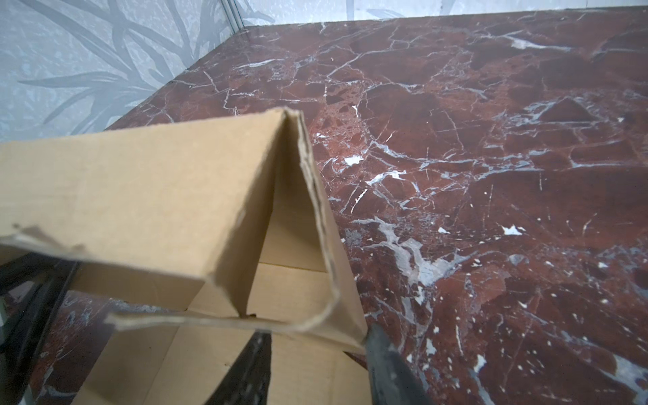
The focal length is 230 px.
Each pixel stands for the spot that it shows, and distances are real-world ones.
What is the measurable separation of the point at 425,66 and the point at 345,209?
0.861 feet

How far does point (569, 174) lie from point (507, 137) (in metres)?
0.059

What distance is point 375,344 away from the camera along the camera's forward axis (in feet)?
0.265

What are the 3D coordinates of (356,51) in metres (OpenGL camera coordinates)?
(0.076, 0.261, -0.418)

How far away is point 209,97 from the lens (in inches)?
17.95

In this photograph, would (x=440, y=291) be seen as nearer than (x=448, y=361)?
No

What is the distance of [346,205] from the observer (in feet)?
0.770

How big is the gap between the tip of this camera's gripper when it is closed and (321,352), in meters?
0.085

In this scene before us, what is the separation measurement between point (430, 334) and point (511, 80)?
30.5 cm

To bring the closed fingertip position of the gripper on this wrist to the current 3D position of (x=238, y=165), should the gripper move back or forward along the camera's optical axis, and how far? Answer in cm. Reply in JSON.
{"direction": "back", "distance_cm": 3.3}

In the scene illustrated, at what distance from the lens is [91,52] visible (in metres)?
0.498

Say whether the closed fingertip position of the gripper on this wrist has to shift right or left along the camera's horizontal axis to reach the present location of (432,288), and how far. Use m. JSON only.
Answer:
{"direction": "right", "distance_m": 0.090}

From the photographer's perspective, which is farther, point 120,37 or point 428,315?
point 120,37

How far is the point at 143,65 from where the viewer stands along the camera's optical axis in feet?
1.888

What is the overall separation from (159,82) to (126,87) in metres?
0.078

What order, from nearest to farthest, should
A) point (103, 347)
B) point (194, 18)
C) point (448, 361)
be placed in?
1. point (448, 361)
2. point (103, 347)
3. point (194, 18)

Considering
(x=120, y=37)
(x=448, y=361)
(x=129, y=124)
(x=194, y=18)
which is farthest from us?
(x=194, y=18)

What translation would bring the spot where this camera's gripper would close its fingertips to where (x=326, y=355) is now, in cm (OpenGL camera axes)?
(0.9, -5.0, -6.7)

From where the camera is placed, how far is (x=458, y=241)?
18.9 centimetres

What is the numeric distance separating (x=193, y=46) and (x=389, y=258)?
0.774 m

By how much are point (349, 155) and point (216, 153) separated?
0.743ft

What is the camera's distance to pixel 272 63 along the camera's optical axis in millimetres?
478

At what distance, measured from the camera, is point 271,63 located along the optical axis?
477 mm

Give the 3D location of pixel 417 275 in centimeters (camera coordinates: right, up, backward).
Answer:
(8.1, -5.3, -18.1)

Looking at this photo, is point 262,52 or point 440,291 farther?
point 262,52

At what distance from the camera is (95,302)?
0.785 ft

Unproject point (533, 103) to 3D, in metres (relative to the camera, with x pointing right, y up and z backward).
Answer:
(0.242, 0.105, -0.254)
